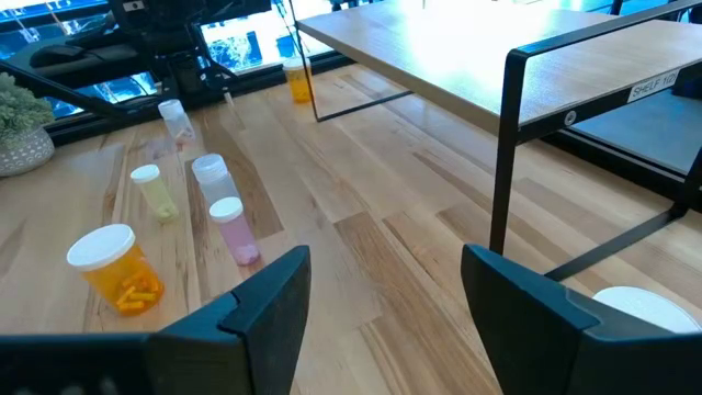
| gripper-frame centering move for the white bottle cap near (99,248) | 8.1 in left, 2.8 in down |
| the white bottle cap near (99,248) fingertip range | 10.1 in |
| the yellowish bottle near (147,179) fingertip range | 13.4 in |
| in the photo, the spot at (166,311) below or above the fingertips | below |
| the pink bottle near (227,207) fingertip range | 8.6 in |
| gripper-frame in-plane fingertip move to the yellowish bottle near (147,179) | 8.9 in left, 2.0 in down |
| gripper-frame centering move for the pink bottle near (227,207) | 4.7 in left, 2.1 in down |
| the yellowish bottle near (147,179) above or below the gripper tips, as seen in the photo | above |
